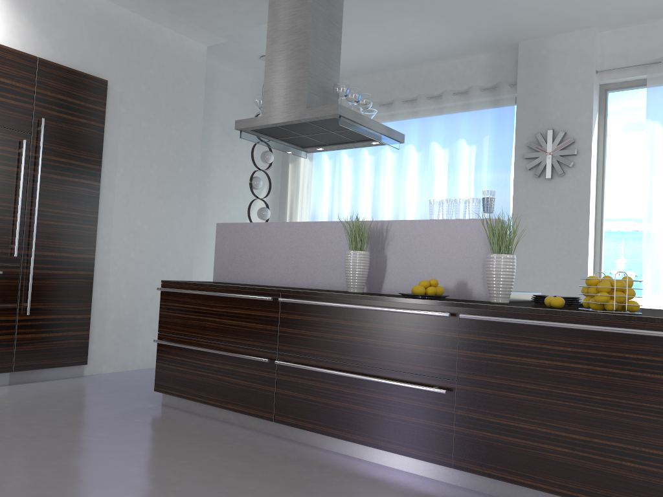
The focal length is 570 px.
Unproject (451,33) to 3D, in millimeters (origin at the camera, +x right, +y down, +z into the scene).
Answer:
(1236, -2215, 5908)

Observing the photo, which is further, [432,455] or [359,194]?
[359,194]

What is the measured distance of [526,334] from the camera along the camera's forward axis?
97.7 inches

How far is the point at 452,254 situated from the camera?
127 inches

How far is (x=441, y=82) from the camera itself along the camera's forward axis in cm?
669

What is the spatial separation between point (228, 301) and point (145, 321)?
205 cm

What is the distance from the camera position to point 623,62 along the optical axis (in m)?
5.56

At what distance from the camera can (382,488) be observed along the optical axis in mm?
2585

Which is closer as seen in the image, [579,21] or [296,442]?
[296,442]

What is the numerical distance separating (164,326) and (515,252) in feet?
12.0

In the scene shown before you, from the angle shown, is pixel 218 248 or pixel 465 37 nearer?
pixel 218 248

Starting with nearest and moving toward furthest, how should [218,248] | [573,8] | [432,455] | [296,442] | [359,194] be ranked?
[432,455]
[296,442]
[218,248]
[573,8]
[359,194]

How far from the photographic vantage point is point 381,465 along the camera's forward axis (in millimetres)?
2908

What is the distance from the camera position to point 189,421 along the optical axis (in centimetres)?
355

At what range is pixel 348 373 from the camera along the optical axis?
9.69ft

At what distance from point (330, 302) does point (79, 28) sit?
3.37 m

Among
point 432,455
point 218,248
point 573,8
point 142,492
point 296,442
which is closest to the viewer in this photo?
point 142,492

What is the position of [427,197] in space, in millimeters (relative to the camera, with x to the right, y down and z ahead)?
(1102, -586, 6625)

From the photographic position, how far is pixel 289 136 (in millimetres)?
4585

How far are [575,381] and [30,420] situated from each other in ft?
9.85

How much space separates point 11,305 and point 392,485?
3.21 meters

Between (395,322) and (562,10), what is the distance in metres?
3.97

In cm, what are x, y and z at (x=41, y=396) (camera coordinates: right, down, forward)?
(-202, 103, 400)
